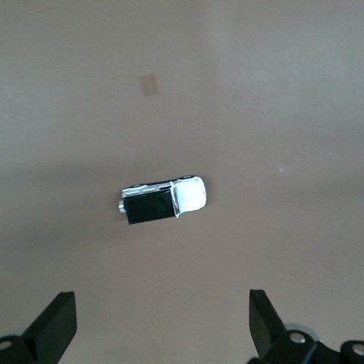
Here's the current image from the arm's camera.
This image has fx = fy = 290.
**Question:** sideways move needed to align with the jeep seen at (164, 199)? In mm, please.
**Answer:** left: 17

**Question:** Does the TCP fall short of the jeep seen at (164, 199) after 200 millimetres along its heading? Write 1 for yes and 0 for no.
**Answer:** 1

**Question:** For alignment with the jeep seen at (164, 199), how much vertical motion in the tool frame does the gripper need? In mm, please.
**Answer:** up: 18

